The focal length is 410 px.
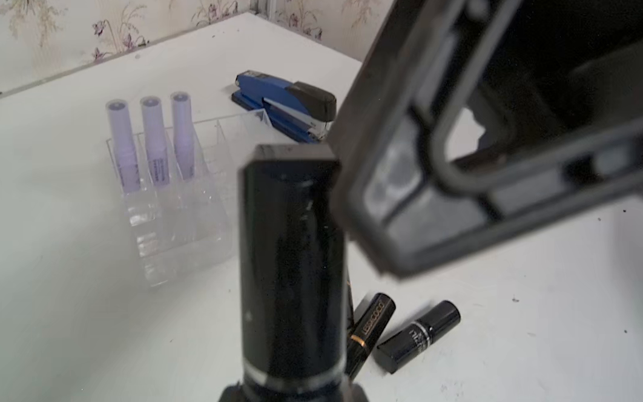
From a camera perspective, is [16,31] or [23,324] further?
[16,31]

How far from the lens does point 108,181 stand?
1.299 feet

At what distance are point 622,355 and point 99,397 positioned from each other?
0.407m

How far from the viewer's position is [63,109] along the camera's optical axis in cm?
46.2

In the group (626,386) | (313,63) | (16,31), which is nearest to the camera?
(626,386)

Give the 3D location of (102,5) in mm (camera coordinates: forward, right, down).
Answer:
(561, -323, -269)

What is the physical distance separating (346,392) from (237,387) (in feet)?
0.075

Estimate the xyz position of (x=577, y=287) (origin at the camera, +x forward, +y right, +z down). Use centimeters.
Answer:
(40.9, 24.1, 7.5)

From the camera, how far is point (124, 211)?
0.374m

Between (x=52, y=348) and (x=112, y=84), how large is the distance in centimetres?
34.7

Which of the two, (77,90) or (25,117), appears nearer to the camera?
(25,117)

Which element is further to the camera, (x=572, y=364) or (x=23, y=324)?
(x=572, y=364)

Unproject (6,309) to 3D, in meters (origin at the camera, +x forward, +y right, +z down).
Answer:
(0.292, -0.234, 0.074)

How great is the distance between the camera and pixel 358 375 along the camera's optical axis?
0.309 m

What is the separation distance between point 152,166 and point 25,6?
0.333 metres

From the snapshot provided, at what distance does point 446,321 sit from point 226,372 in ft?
0.563

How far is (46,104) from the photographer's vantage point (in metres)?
0.462

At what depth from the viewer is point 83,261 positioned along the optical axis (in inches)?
12.97

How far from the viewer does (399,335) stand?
319 mm

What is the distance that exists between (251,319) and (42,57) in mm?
609

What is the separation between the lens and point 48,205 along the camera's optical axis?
363 mm

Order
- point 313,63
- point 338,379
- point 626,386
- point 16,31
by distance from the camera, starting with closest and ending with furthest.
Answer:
point 338,379 < point 626,386 < point 16,31 < point 313,63

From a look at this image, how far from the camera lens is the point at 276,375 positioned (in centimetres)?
8.0
